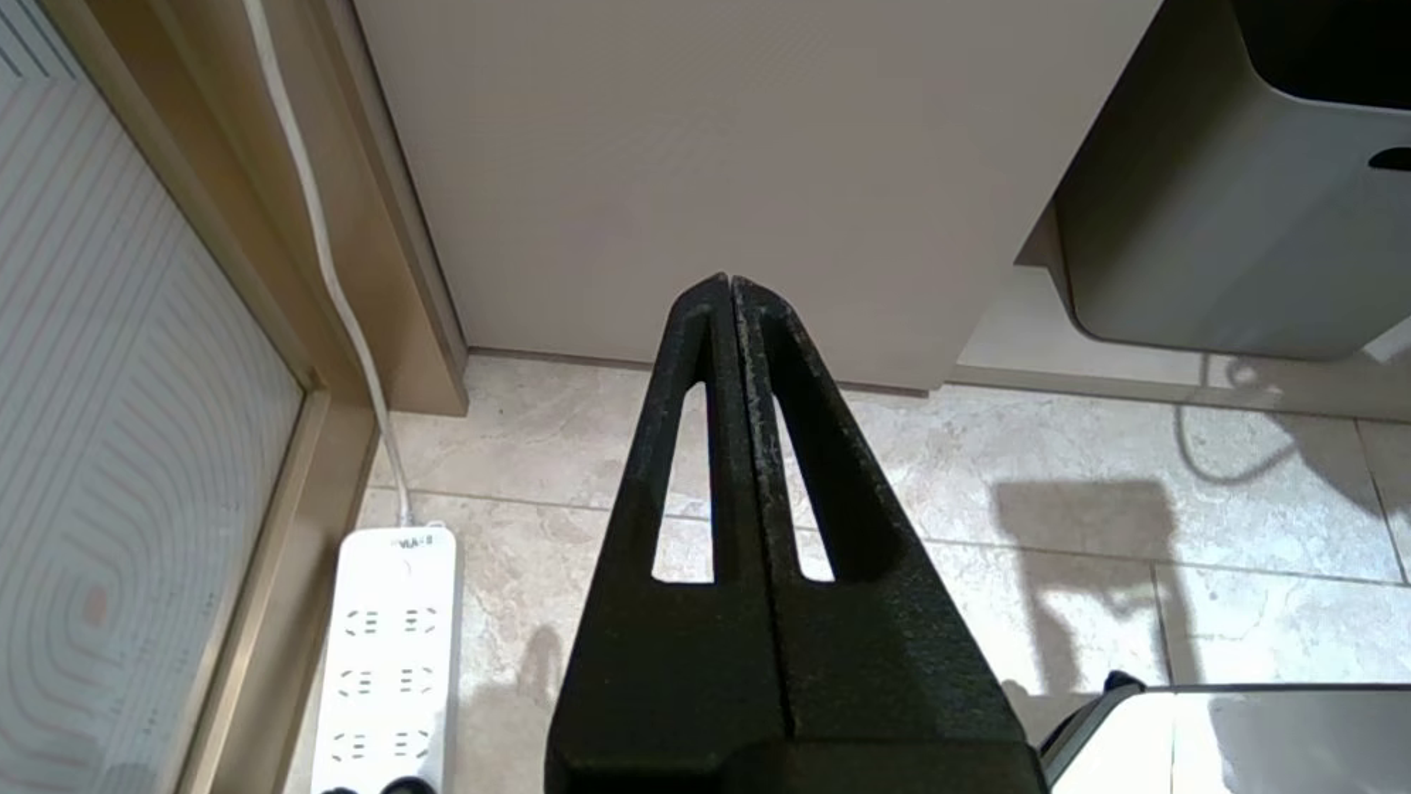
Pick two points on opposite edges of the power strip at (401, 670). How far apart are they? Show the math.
True size: about 9.5 cm
Opposite edges: (325, 665), (455, 675)
Apparent size = sqrt((455 - 325)^2 + (675 - 665)^2) = 130 px
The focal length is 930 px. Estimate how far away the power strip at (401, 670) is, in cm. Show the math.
Depth = focal length * true size / apparent size = 930 * 9.5 / 130 = 68.0 cm
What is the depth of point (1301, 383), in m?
0.78
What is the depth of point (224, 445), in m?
0.57
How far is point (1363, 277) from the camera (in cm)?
66.4
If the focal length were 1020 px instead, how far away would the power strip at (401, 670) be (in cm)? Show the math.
Depth = focal length * true size / apparent size = 1020 * 9.5 / 130 = 74.5 cm
